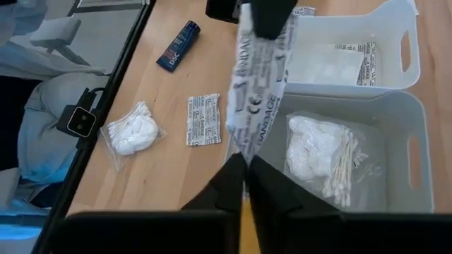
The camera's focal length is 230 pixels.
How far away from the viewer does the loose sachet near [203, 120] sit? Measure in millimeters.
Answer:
About 377 millimeters.
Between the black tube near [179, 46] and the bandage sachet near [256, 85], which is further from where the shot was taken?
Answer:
The black tube is further.
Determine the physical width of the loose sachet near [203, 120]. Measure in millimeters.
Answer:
About 55 millimeters.
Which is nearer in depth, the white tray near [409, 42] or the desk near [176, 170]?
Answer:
Should be the white tray.
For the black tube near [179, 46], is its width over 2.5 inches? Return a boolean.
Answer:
false
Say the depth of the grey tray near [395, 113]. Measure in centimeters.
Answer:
Its depth is about 25.6 centimeters.
